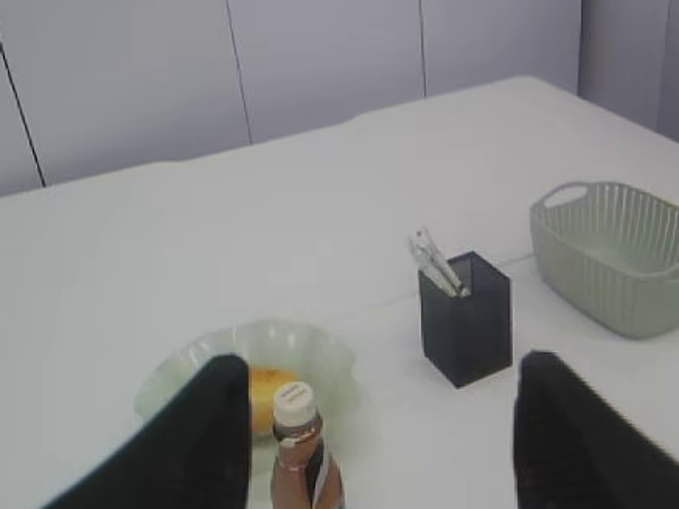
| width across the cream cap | 0.03 m |
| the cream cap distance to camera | 0.54 m |
